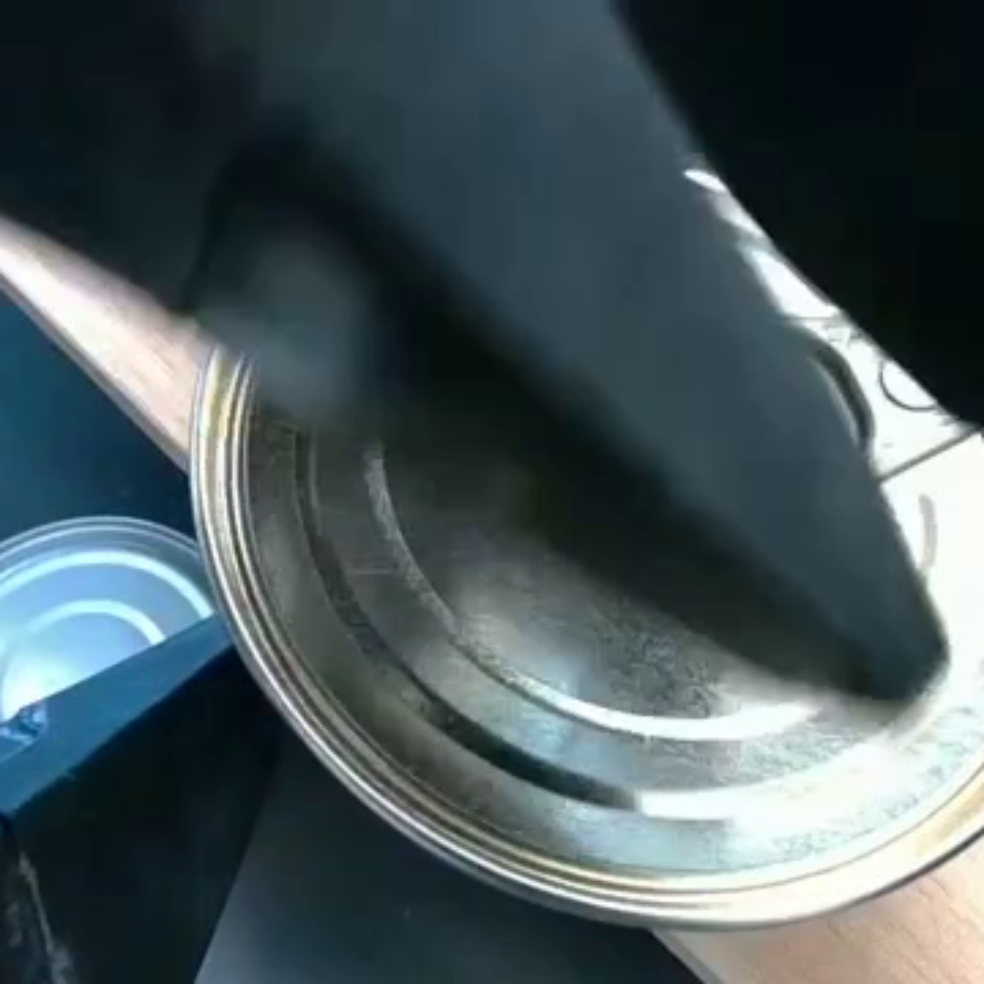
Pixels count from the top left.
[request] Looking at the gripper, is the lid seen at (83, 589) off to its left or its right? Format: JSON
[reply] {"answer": "left"}
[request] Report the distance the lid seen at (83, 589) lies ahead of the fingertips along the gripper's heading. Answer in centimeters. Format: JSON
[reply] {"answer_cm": 11}
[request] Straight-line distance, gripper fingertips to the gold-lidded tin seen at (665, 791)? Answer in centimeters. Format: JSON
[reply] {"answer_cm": 4}
